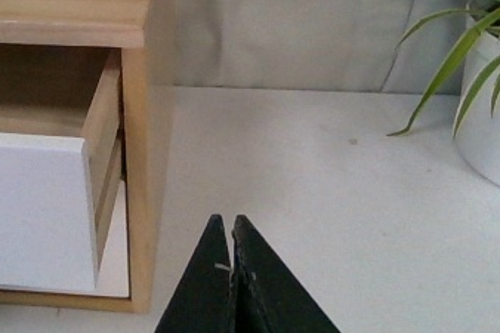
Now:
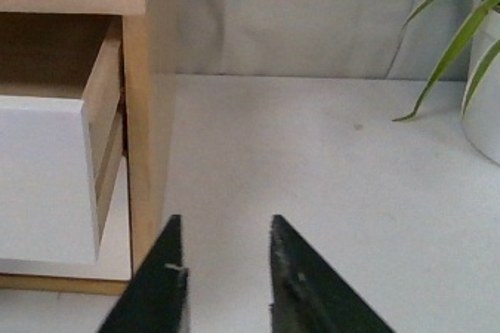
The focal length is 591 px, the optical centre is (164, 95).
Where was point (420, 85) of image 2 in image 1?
[415, 99]
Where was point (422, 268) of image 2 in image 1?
[413, 285]
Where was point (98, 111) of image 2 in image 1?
[97, 144]
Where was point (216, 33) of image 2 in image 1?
[214, 47]
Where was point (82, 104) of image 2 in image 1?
[82, 142]
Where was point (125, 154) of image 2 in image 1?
[123, 178]
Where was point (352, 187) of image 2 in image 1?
[346, 203]
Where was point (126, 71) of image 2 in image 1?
[125, 100]
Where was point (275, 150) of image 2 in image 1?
[271, 165]
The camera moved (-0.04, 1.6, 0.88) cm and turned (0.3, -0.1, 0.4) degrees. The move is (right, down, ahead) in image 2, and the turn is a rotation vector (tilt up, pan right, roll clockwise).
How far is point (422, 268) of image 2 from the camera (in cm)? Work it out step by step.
In image 1: (413, 285)
Lens distortion: small
Without the rotation = (413, 285) rotated by (-0.3, 0.1, -0.4) degrees = (416, 287)
Parallax in y = 287 − 268 = 19 px
Pixels from centre = 287 − 95 = 192 px
Depth = (focal length × move down − pixels from centre × move ahead) ÷ parallax = (591 × 1.6 − 192 × 0.88) ÷ 19 = (945.6 − 168.96) ÷ 19 = 776.64 ÷ 19 = 40.9 cm
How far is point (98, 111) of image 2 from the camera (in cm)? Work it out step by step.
In image 1: (97, 144)
Lens distortion: small
Without the rotation = (97, 144) rotated by (-0.3, 0.1, -0.4) degrees = (98, 148)
Parallax in y = 148 − 111 = 37 px
Pixels from centre = 148 − 95 = 53 px
Depth = (focal length × move down − pixels from centre × move ahead) ÷ parallax = (591 × 1.6 − 53 × 0.88) ÷ 37 = (945.6 − 46.64) ÷ 37 = 898.96 ÷ 37 = 24.3 cm
